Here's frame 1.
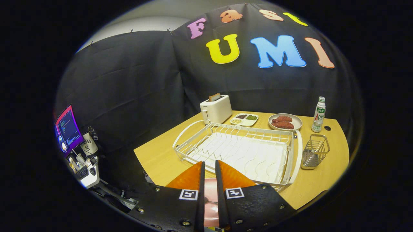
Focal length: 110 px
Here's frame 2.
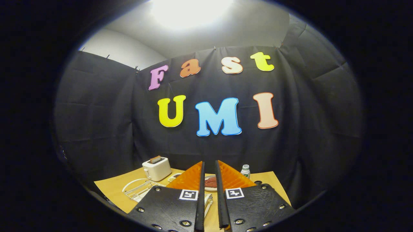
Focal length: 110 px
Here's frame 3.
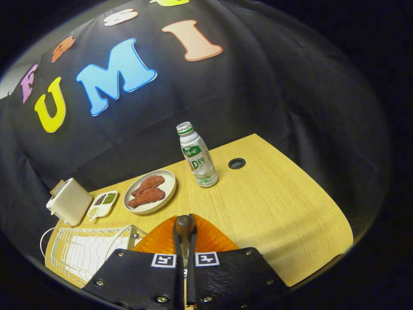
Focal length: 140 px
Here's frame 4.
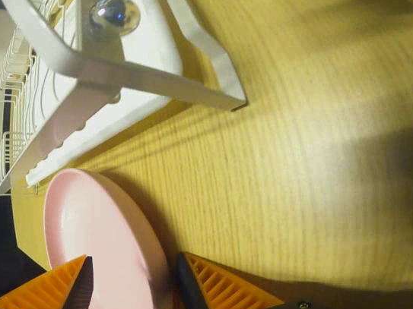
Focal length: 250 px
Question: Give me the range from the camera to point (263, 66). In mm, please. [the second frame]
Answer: 735 mm or so.

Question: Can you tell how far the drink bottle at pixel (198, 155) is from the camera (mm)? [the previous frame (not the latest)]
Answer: 304 mm.

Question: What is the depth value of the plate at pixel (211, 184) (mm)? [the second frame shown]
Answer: The camera is 551 mm from the plate at pixel (211, 184).

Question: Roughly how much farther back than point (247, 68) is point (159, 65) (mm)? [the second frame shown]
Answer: I'd say 244 mm.

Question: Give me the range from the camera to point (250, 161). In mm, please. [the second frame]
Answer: 683 mm, roughly.

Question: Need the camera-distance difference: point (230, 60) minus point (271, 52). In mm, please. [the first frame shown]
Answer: Point (230, 60) is farther by 216 mm.

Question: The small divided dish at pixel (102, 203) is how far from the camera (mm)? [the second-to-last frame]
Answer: It's about 427 mm away.

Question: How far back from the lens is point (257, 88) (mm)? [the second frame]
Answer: Approximately 733 mm.

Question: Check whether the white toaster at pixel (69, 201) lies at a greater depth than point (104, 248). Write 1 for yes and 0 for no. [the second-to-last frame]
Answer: 1

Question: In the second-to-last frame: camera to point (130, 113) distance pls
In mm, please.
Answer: The camera is 471 mm from point (130, 113).

